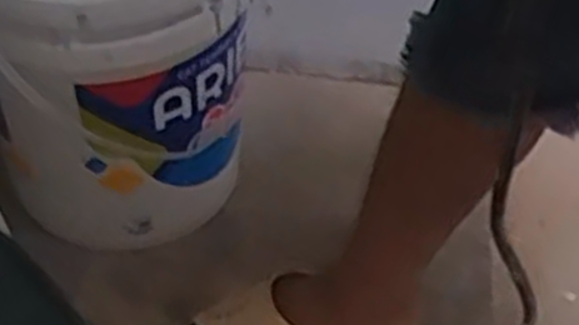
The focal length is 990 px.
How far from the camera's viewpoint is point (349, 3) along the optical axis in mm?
1170

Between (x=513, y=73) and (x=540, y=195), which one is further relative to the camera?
(x=540, y=195)

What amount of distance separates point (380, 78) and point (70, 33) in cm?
51.8

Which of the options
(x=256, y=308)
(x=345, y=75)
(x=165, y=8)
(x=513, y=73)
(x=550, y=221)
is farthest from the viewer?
(x=345, y=75)

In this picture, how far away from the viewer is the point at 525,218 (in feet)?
3.451

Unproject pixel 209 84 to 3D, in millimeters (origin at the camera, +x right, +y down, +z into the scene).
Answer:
(-74, -72, 908)

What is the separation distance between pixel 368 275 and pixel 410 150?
0.379 ft

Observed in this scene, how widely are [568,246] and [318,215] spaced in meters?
0.275

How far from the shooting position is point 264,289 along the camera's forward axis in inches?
35.83

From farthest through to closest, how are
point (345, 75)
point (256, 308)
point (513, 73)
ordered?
point (345, 75) > point (256, 308) > point (513, 73)

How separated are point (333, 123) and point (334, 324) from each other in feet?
1.187

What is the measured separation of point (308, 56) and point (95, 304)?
1.273ft

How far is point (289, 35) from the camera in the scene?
1124 mm

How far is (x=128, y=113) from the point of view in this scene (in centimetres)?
87.1

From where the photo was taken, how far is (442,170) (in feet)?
2.666

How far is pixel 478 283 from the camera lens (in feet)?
3.394

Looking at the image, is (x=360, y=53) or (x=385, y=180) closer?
(x=385, y=180)

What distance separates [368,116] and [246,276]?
0.832 ft

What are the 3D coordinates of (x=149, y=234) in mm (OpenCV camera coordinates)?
(-142, 73, 1000)

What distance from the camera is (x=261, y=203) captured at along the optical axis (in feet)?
3.647

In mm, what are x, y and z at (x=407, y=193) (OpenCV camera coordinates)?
(95, 25, 822)

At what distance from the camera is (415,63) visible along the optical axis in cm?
73.8
